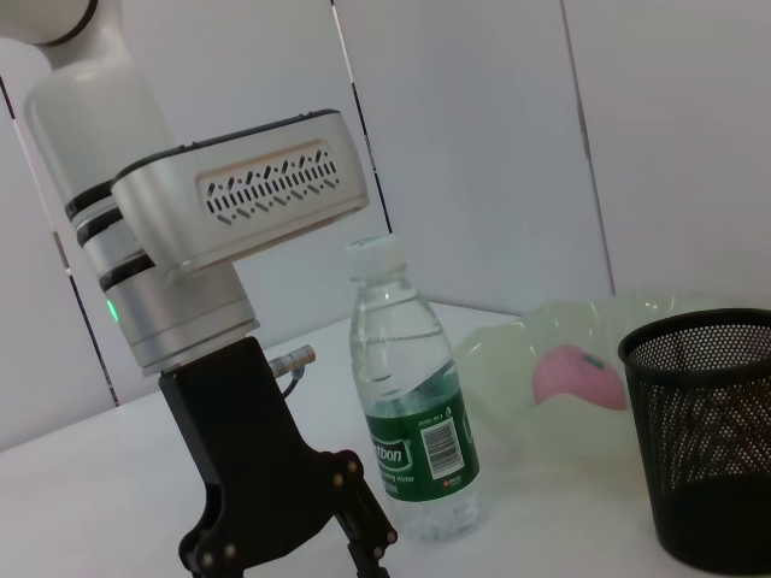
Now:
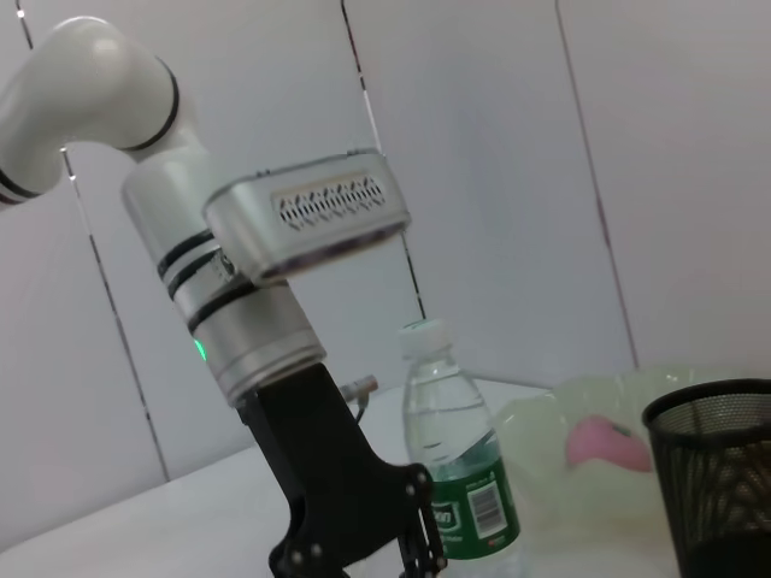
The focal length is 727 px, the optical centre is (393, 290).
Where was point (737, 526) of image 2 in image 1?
[718, 470]
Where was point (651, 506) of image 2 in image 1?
[622, 444]
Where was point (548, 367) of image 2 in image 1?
[521, 294]
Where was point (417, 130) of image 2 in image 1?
[387, 32]
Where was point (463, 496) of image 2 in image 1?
[415, 434]
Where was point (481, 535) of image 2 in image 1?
[435, 475]
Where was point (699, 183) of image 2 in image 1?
[693, 89]
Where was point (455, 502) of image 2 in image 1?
[407, 440]
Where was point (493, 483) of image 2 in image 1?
[449, 420]
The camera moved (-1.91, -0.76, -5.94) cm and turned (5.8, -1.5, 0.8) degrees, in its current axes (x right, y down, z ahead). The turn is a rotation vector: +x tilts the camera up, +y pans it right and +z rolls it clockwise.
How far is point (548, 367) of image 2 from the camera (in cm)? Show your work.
Match in image 1: (521, 294)
Lens distortion: small
Without the rotation = (521, 294) rotated by (-5.8, 1.5, -0.8) degrees = (542, 366)
Disparity in x = 542 - 548 = -6 px, too small to triangulate
Depth by eye ≈ 87.4 cm
